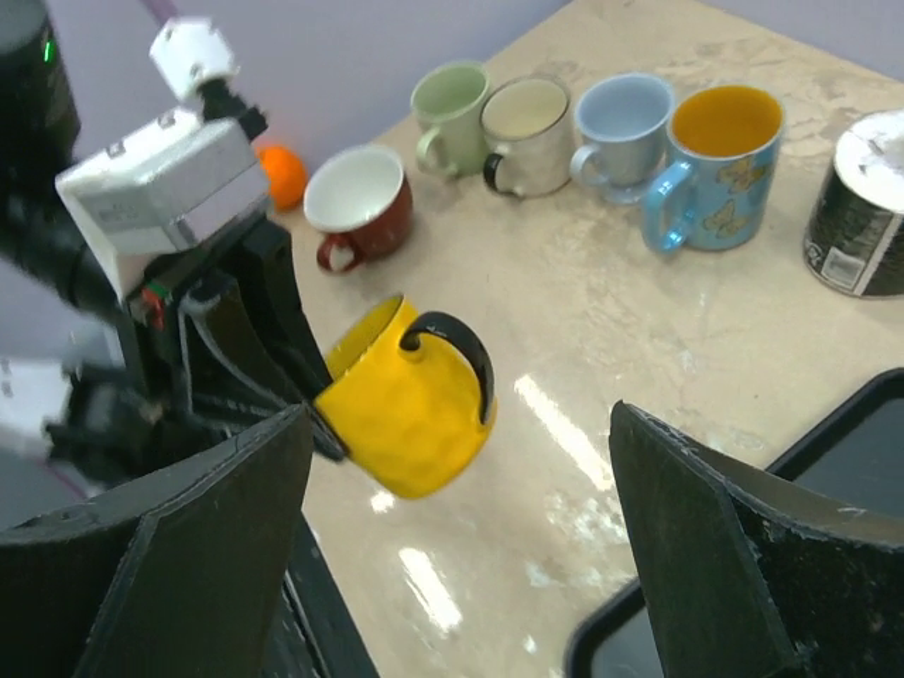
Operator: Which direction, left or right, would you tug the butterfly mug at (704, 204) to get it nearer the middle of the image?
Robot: left
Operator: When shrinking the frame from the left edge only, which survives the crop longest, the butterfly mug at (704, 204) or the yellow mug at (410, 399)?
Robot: the butterfly mug
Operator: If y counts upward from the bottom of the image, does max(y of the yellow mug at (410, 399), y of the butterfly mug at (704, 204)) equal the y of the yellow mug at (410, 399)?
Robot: no
